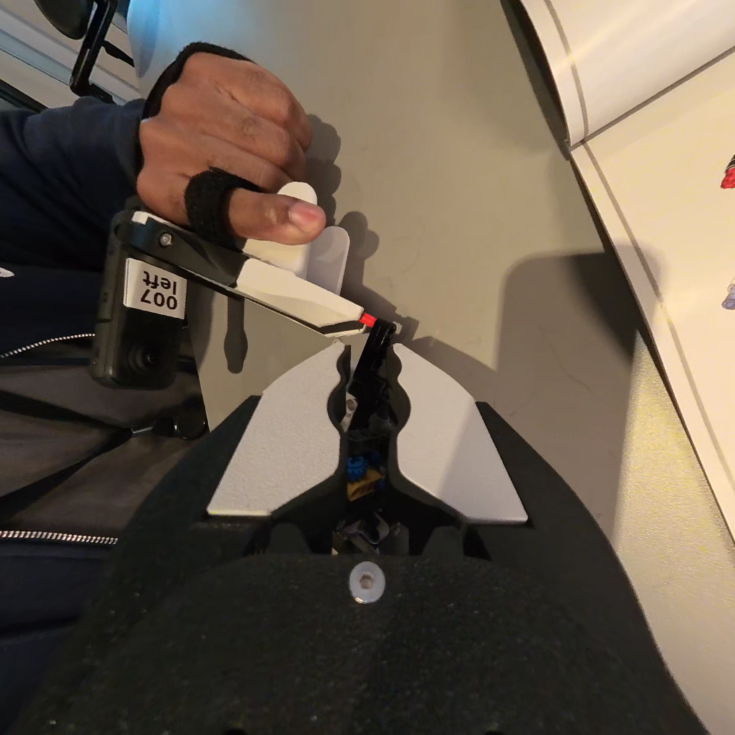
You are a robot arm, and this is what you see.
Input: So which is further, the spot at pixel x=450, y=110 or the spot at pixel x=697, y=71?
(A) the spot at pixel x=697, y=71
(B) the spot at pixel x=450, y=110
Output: B
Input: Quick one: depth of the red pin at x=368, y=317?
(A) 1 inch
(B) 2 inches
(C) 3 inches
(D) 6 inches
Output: D
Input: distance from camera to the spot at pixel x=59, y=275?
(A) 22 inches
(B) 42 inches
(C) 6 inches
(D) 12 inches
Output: D
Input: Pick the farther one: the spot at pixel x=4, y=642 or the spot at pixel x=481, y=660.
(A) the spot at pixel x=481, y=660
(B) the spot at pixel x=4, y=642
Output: B
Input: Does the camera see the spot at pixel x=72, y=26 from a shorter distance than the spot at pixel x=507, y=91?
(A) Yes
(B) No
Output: B
